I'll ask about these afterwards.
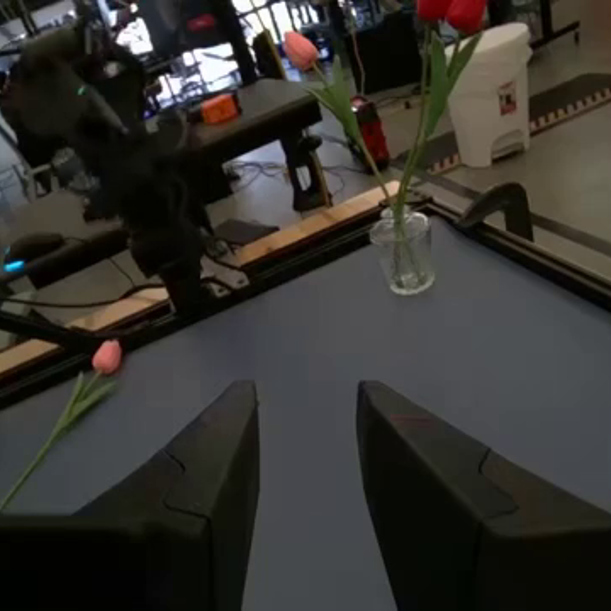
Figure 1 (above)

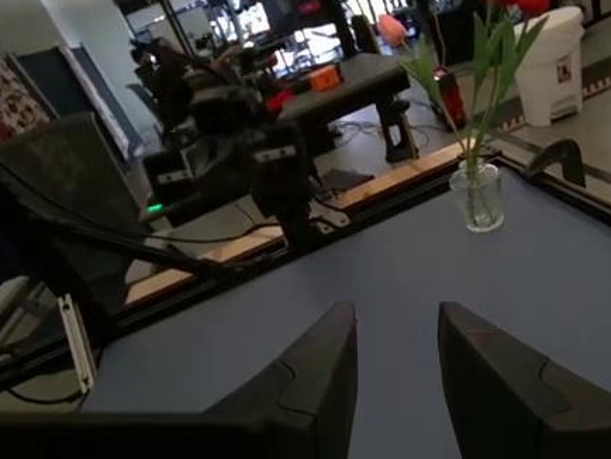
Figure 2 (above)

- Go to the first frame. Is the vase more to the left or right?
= right
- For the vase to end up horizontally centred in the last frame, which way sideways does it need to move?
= left
